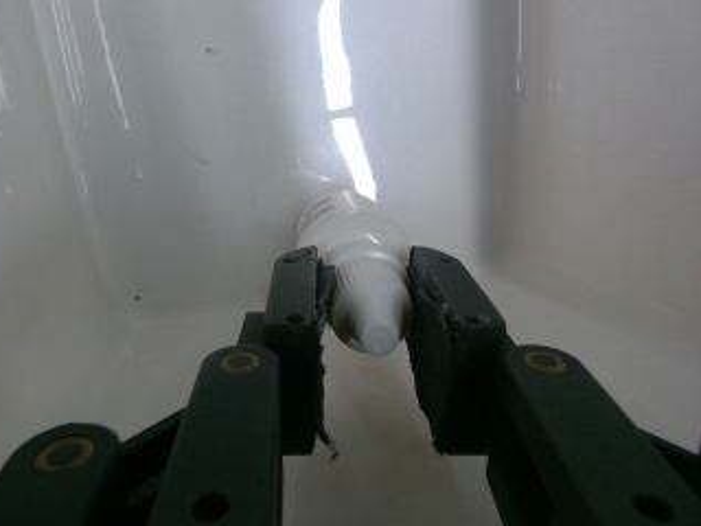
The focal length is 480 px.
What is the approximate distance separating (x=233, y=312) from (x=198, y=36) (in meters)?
0.091

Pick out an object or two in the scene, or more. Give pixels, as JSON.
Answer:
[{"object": "small white bottle", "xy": [351, 235]}]

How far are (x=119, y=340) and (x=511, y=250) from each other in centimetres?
14.6

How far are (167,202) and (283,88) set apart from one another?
54 mm

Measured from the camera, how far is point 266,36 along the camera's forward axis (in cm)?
14.9

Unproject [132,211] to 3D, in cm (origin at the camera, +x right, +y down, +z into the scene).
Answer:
(-7.2, -1.7, 15.3)

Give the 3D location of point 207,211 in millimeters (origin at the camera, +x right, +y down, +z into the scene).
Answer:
(-49, -17, 159)

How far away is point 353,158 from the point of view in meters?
0.166

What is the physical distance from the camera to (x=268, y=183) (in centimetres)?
16.1

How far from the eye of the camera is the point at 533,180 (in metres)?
0.174

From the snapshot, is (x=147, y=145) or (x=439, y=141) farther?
(x=439, y=141)

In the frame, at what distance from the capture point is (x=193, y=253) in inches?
6.35

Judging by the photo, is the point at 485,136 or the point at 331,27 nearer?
the point at 331,27

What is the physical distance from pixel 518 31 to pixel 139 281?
0.157 meters

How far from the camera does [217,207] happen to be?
15.9 centimetres

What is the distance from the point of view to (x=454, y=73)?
0.547ft

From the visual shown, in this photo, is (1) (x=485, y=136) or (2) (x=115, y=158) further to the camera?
(1) (x=485, y=136)

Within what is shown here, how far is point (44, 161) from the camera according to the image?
14.1 centimetres
